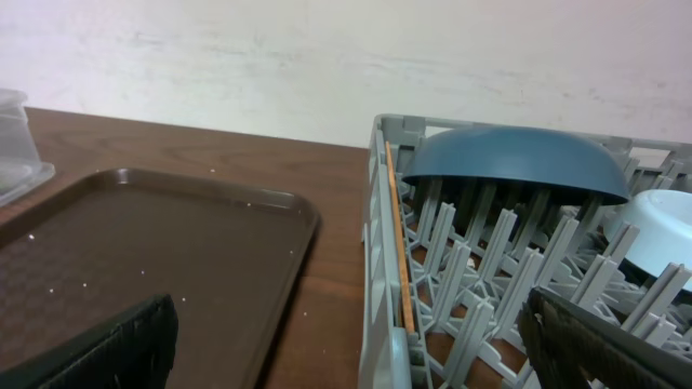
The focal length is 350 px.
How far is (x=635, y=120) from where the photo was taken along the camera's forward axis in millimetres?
544

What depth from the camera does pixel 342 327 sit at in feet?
0.96

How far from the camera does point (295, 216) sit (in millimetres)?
424

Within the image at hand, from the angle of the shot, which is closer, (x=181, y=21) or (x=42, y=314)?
(x=42, y=314)

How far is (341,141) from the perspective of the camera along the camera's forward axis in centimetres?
62.5

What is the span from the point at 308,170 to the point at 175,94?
29.4cm

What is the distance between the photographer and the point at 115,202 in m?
0.41

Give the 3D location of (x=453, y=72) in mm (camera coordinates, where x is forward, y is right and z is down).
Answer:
(547, 173, -188)

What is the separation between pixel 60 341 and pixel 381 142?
0.33 m

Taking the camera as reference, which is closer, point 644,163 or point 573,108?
point 644,163

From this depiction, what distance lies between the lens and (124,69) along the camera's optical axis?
0.61 metres

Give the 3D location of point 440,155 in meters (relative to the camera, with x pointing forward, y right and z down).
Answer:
(0.302, 0.084, -0.033)

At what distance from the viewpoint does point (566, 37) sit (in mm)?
503

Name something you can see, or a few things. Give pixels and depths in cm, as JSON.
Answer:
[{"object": "chopsticks", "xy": [399, 241], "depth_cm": 24.1}]

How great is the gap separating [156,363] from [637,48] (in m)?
0.67

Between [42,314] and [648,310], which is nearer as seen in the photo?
[648,310]

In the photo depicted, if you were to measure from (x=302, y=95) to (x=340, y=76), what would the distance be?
0.07m

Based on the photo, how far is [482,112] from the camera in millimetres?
571
